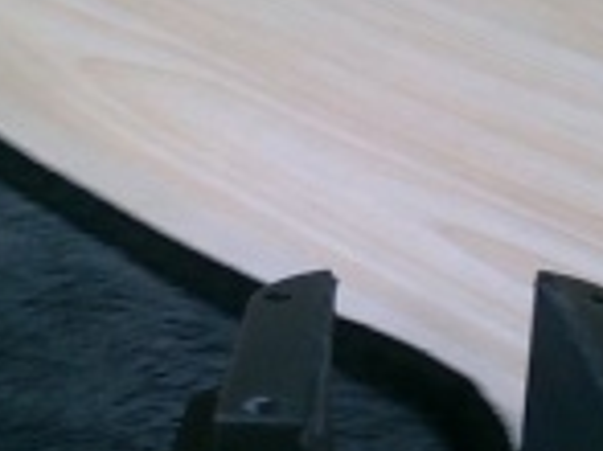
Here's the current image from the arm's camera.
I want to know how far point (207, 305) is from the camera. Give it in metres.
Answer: 0.157 m.
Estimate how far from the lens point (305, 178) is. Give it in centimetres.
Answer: 18.9 cm.
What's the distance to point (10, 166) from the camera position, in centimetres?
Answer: 18.1 cm.
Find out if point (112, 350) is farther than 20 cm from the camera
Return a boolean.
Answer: False
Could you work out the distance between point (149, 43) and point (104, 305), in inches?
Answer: 3.4 in.
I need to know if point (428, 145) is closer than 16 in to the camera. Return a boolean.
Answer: True
